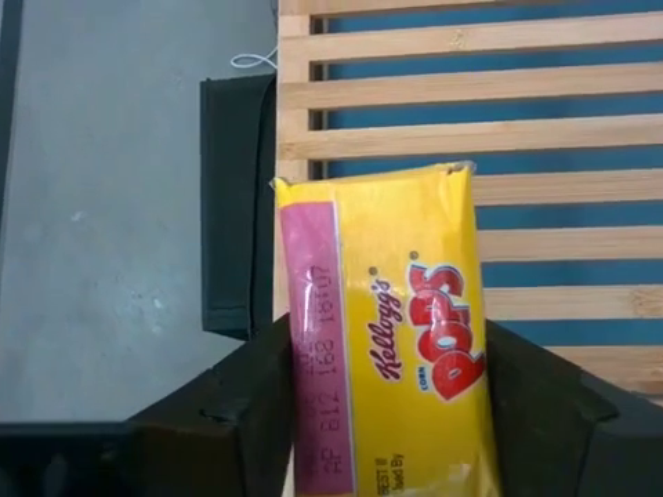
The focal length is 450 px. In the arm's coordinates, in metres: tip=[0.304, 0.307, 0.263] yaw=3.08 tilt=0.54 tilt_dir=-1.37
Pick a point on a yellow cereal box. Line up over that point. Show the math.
Yellow cereal box: at (395, 439)
Spot straight below the gripper: (383, 330)
Gap right in the image ≈ 0.003 m
Gap up in the image ≈ -0.021 m
Image right, in the arm's axes = (cos(yaw), sin(yaw)) = (cos(3.08), sin(3.08)) = (-0.998, 0.062)
Image up, in the arm's axes = (-sin(yaw), cos(yaw)) = (-0.062, -0.998)
Move = gap right * image right + gap up * image up = 0.003 * (-0.998, 0.062) + (-0.021) * (-0.062, -0.998) = (-0.002, 0.021) m
Target = tip + move = (0.304, 0.307) + (-0.002, 0.021) = (0.302, 0.328) m
Distance to move = sqrt((-0.002)^2 + 0.021^2) = 0.021 m
Lined up already (within 0.02 m)? 0.021 >= 0.02, so no
